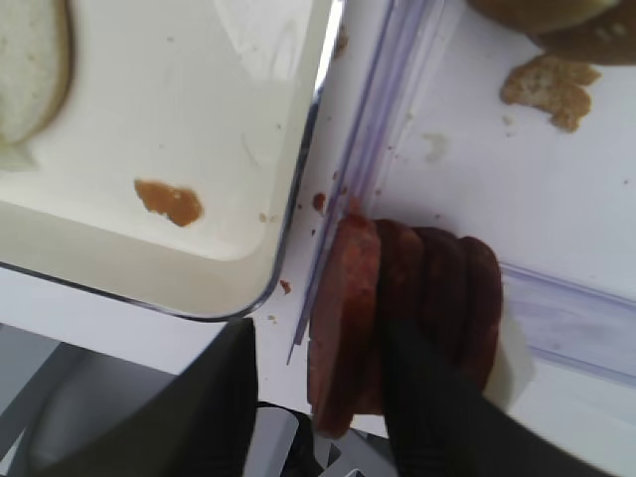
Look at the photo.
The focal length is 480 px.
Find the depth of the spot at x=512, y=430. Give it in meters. 0.072 meters
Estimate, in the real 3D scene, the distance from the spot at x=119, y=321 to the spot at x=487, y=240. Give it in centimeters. 15.7 centimeters
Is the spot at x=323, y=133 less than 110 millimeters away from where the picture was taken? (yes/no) no
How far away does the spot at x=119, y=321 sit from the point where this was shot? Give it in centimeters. 21.4 centimeters
